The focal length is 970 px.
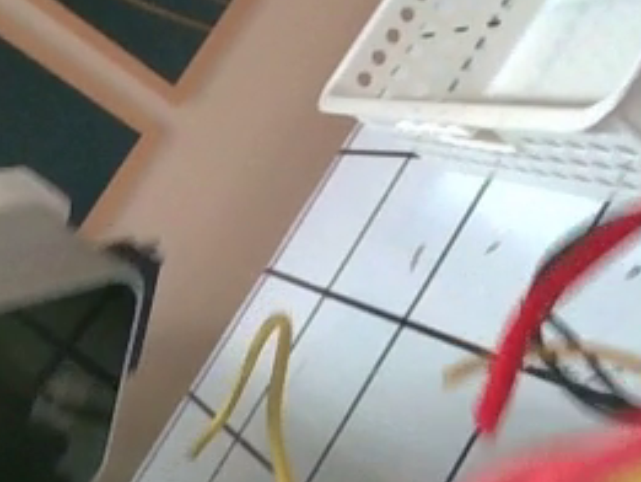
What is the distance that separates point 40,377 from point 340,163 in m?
0.551

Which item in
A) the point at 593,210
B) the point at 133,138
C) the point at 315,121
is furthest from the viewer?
the point at 315,121

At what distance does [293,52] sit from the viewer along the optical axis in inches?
29.89

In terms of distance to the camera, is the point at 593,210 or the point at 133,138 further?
the point at 133,138

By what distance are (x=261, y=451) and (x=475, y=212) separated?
0.177m

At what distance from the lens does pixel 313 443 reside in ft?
1.644

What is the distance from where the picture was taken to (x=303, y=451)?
50.3 centimetres

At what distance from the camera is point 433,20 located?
54.1 centimetres

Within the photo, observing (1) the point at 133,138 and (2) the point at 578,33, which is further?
(1) the point at 133,138

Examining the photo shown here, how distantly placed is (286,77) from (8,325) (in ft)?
2.117

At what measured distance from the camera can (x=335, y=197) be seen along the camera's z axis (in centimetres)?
65.5

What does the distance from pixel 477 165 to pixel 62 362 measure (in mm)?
385

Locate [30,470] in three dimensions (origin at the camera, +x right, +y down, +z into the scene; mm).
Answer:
(-43, 34, 146)

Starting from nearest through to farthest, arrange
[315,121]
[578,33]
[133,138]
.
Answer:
[578,33] < [133,138] < [315,121]

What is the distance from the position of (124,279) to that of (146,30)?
0.604 metres

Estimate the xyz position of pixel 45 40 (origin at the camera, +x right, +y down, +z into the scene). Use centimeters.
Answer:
(-19.4, -14.1, 68.9)

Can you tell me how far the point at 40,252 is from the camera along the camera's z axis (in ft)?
0.451

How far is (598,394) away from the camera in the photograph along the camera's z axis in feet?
1.143

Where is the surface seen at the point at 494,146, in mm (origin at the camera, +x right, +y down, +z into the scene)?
(76, -41, 418)

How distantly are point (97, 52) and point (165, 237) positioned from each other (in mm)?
143

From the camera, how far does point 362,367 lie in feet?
1.651

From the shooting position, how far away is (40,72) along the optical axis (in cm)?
69.0
